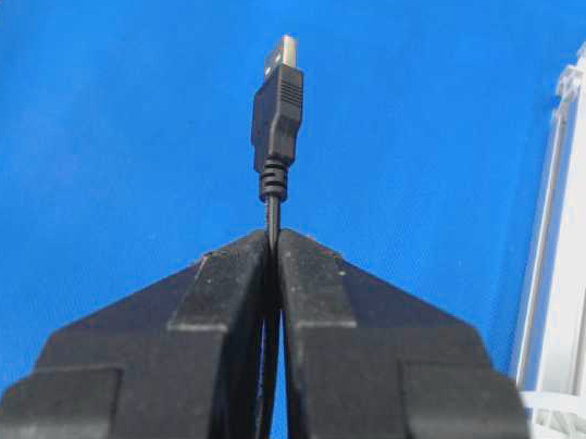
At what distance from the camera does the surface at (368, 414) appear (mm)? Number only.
78

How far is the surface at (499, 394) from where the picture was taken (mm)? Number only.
80

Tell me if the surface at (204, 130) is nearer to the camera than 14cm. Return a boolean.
False

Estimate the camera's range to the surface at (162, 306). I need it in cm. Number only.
10.6

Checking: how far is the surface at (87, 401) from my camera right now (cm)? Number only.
7.9

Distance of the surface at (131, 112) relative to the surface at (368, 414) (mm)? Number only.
248

